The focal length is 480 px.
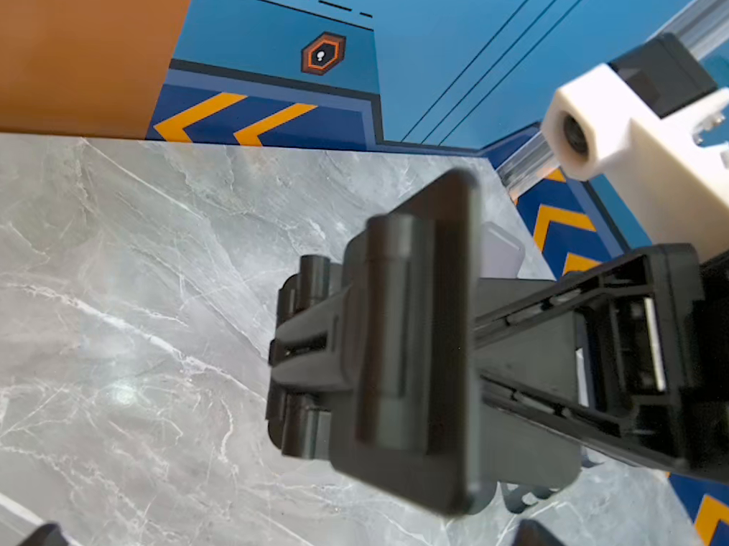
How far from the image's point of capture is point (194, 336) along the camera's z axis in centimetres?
35.4

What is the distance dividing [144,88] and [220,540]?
1.079 ft

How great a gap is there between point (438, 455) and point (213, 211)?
14.43 inches

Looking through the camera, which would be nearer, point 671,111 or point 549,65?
point 671,111

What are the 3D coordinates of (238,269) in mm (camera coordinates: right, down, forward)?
(-111, -3, 407)

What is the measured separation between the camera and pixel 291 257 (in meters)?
0.448

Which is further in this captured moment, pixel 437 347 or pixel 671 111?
pixel 671 111

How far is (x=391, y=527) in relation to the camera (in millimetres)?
382

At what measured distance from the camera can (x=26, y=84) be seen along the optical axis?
32.6 centimetres

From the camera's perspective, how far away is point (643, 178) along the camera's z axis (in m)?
0.204

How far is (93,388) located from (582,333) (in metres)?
0.281

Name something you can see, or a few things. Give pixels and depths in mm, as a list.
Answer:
- phone stand (403, 358): 104 mm

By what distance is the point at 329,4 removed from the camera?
39.3cm

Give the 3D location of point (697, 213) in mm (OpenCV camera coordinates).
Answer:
(113, -19, 188)

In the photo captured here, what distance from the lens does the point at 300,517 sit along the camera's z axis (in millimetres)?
341

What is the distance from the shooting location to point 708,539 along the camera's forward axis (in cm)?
67.7

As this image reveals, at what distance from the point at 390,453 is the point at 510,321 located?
3.87 inches

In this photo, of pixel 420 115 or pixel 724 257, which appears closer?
pixel 724 257
